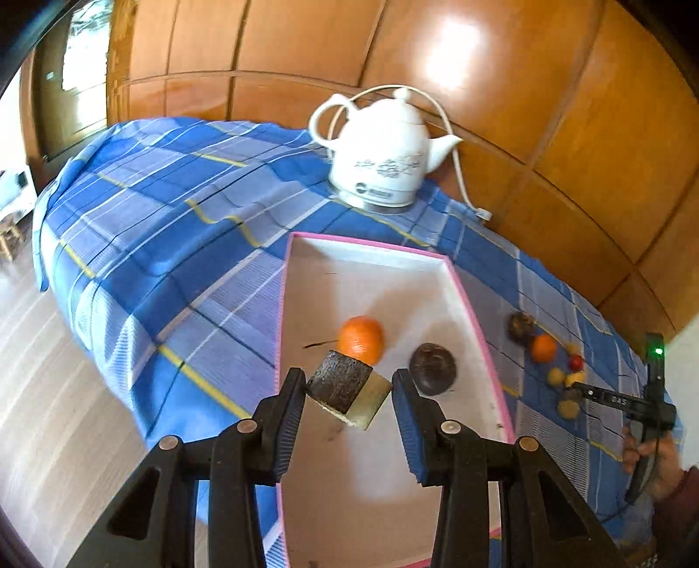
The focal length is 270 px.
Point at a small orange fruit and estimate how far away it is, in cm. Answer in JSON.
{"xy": [360, 340], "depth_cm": 19.7}
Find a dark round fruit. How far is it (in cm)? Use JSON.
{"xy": [433, 365], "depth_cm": 21.1}
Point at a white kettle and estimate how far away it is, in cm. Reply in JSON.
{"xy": [384, 148], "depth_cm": 32.5}
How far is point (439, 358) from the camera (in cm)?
21.6
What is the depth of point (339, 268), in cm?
29.1
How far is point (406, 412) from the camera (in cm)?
8.8
